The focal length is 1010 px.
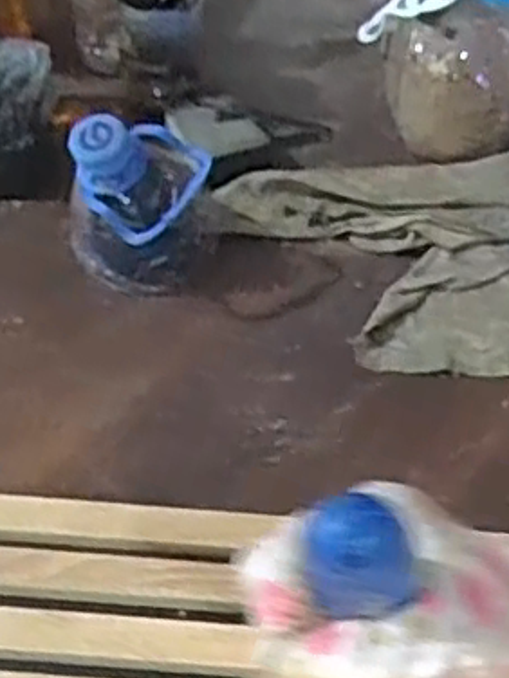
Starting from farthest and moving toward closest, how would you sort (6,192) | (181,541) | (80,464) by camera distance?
(6,192) → (80,464) → (181,541)

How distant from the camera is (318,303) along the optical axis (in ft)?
2.009

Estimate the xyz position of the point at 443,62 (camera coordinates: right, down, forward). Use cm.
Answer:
(12.0, -17.2, 65.9)

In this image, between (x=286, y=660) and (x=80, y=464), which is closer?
(x=286, y=660)

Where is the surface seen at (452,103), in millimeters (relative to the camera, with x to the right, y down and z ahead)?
(128, -149, 667)

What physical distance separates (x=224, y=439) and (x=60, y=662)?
6.20 inches

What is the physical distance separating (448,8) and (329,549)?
481mm

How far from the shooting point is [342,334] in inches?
23.33

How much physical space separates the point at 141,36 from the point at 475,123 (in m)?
0.230

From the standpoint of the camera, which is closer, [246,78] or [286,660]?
[286,660]

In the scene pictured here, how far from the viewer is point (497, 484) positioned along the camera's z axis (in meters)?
0.508

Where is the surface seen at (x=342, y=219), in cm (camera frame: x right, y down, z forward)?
(5.7, -7.5, 66.1)

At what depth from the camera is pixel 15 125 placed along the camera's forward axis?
65.4cm

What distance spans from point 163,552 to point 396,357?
7.40 inches

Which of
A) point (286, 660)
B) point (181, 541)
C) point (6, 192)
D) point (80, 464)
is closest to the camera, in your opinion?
point (286, 660)

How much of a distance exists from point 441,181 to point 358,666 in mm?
451

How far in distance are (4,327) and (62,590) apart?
199 millimetres

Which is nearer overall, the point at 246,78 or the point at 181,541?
the point at 181,541

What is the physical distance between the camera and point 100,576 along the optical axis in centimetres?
45.0

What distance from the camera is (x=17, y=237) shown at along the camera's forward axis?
2.153 feet

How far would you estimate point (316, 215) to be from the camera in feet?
2.184

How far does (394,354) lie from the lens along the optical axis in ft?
1.889

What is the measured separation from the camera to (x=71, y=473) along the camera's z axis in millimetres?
522
